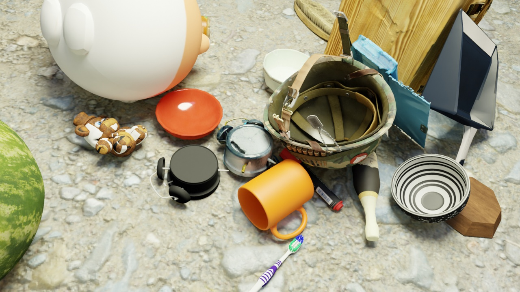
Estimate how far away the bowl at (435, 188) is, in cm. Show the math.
Edges: (390, 188), (470, 188)
Real size: about 13.6 cm
Size in the image = 470 - 390 = 80 px
Focal length: about 370 px
Depth = focal length * real size / size in the image = 370 * 13.6 / 80 = 62.9 cm
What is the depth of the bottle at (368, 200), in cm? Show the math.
Edges: (366, 156), (376, 241)
Real size: about 14.7 cm
Size in the image = sqrt((376 - 366)^2 + (241 - 156)^2) = 86 px
Depth = focal length * real size / size in the image = 370 * 14.7 / 86 = 63.2 cm
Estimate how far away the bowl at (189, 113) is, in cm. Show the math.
Edges: (155, 112), (222, 112)
Real size: about 12.7 cm
Size in the image = 222 - 155 = 67 px
Depth = focal length * real size / size in the image = 370 * 12.7 / 67 = 70.1 cm
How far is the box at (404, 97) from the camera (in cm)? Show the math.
Edges: (353, 42), (426, 135)
Real size: about 21.8 cm
Size in the image = sqrt((426 - 353)^2 + (135 - 42)^2) = 118 px
Depth = focal length * real size / size in the image = 370 * 21.8 / 118 = 68.4 cm
